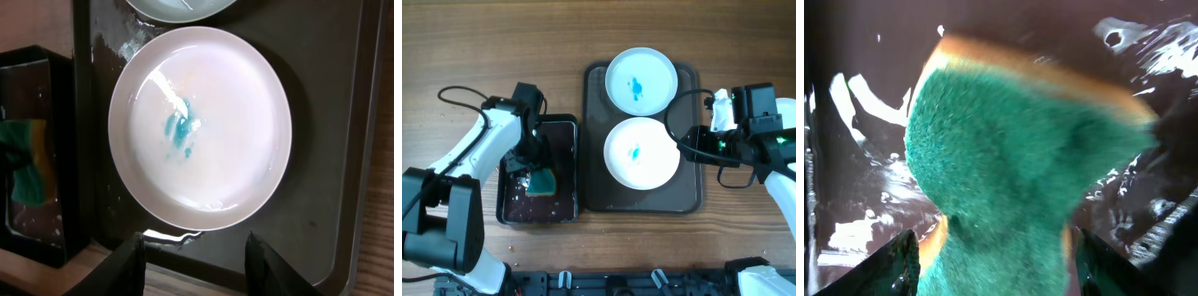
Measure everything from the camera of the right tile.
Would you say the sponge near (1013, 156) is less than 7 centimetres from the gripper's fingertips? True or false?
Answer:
true
